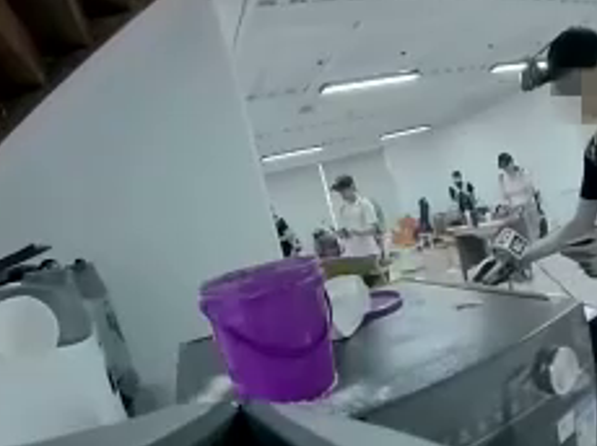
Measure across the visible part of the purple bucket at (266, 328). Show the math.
Physical size ≈ 14.0 cm
Edge pixels: (218, 348), (329, 322)
Size in the image = √((329 - 218)² + (348 - 322)²) = 114 px
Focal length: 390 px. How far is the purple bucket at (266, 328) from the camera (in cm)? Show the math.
Distance from the camera = focal length × physical size / size in the image = 390 × 14.0 / 114 = 47.9 cm
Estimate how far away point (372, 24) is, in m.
2.981
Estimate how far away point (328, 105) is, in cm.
425.3
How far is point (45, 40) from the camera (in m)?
1.535
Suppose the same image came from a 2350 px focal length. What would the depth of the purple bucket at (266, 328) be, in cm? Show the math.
Distance from the camera = focal length × physical size / size in the image = 2350 × 14.0 / 114 = 288.6 cm
